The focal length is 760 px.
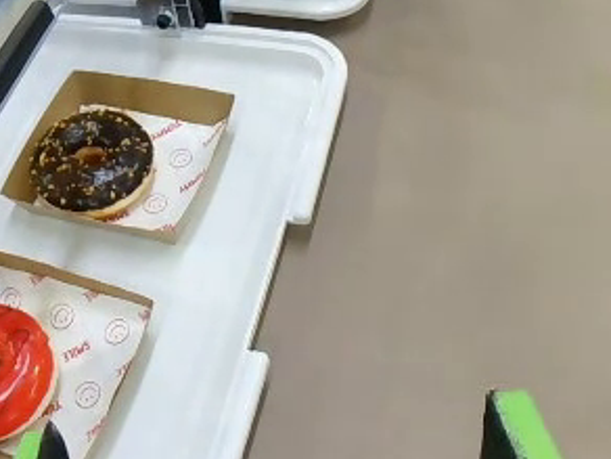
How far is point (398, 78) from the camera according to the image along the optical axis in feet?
2.007

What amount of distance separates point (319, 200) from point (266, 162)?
0.159ft

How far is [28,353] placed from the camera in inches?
17.41

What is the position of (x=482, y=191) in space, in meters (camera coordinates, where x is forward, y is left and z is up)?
(0.547, -0.130, 0.027)

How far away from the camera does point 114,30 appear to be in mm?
625

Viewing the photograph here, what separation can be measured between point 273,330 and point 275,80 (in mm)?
213

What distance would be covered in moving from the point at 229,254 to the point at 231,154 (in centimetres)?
8.8

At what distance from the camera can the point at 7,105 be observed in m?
0.587

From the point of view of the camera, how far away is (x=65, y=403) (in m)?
0.449

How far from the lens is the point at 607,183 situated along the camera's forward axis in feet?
1.799

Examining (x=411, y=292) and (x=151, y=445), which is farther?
(x=411, y=292)

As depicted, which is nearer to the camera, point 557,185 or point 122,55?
point 557,185

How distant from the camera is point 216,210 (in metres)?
0.534

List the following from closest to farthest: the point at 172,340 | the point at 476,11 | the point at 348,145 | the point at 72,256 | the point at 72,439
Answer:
1. the point at 72,439
2. the point at 172,340
3. the point at 72,256
4. the point at 348,145
5. the point at 476,11

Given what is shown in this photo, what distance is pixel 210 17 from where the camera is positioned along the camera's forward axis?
62.3 centimetres

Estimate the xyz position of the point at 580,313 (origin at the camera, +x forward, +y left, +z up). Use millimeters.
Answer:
(490, -187, -57)

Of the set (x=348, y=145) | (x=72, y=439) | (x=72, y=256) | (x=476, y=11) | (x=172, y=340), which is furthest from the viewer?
(x=476, y=11)

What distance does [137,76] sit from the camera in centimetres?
59.9

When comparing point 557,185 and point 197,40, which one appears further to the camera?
point 197,40

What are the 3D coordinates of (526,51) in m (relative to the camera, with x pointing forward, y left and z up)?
(0.627, -0.194, 0.151)

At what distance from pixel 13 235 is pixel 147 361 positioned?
5.87 inches

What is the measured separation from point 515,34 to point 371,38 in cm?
13.0

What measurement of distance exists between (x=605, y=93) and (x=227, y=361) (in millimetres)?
383
